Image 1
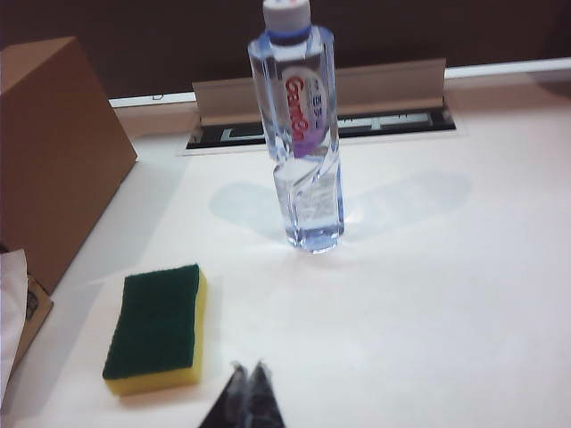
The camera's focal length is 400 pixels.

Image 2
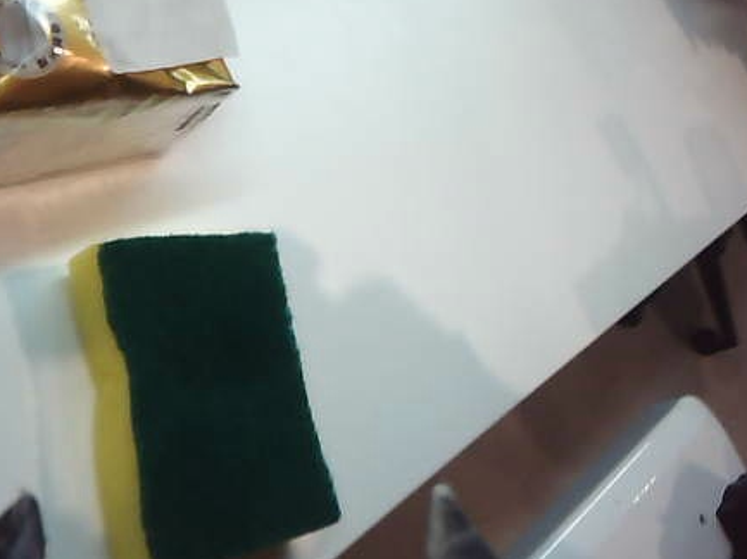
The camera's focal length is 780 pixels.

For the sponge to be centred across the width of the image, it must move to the right.
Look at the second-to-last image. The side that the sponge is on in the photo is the left.
